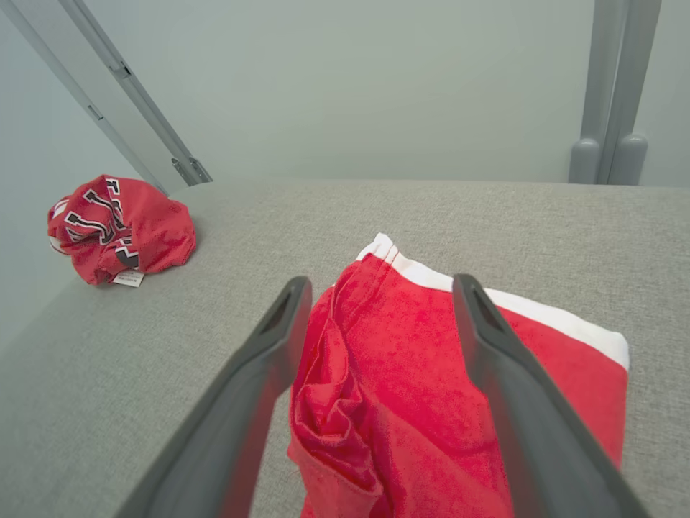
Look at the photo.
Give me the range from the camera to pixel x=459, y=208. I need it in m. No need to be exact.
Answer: 0.31 m.
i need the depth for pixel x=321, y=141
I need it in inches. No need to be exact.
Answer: 29 in.
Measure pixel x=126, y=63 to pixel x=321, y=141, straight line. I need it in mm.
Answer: 493 mm.
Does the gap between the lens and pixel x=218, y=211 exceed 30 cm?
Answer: Yep.
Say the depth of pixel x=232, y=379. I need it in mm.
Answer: 72 mm.
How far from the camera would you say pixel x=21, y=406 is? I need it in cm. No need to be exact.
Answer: 34 cm.
